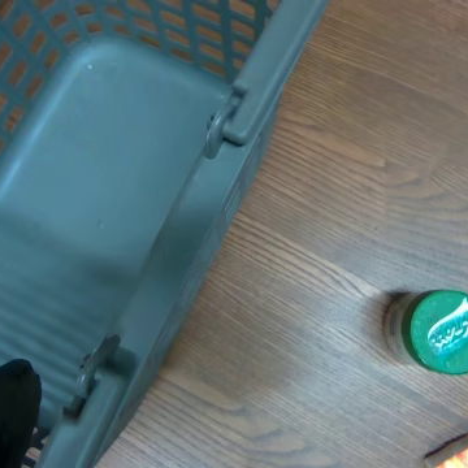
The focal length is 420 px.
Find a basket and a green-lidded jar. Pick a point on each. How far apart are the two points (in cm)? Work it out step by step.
Basket: pixel (61, 121), depth ≈ 44.2 cm
Green-lidded jar: pixel (437, 320), depth ≈ 32.6 cm
Offset across the image ≈ 39.3 cm
Depth offset = 44.2 − 32.6 = 11.6 cm
Distance = √(offset across the image² + depth offset²) = √(39.3² + 11.6²) = 41.0 cm
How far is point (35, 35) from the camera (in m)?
0.393
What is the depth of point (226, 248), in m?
0.426
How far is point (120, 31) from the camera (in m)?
0.440
